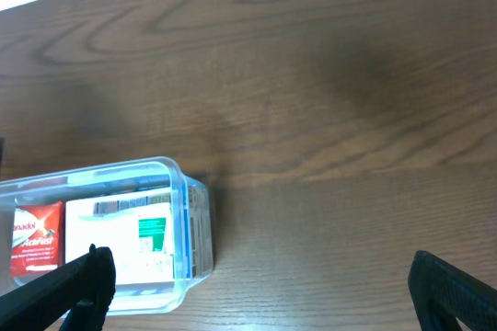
Operator: What's the distance between the gripper's fingertips and the red box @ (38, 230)? Answer in a sentence.
Robot: Right now, the red box is 34.6 centimetres from the gripper tips.
Operator: My fingers vs the container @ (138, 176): how far apart, left to right? Answer in a sentence.
Robot: With respect to the gripper tips, the lateral displacement of the container is 12.5 centimetres to the left.
Operator: Determine the axial distance between the fingertips and the container. Answer in a sentence.
Robot: Only counting the approach direction, the container is forward of the fingertip plane by 19.6 centimetres.
